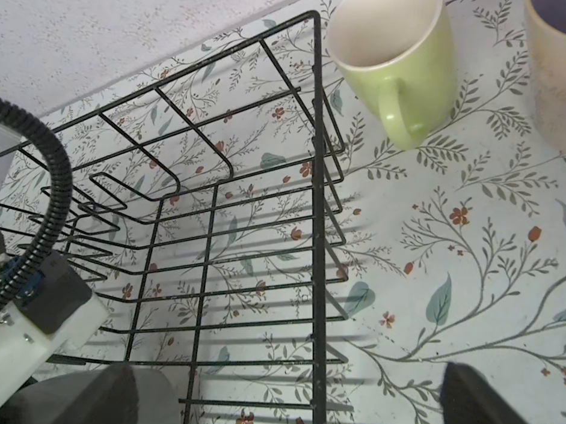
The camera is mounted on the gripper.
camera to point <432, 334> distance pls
28.1 centimeters
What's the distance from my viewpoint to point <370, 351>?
29.9 centimeters
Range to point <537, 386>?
24.4 centimeters
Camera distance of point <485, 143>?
30.4 centimeters
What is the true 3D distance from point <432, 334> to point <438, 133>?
14.7 centimeters
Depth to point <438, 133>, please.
32.7 centimeters
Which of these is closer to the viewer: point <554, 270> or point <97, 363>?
Point <554, 270>
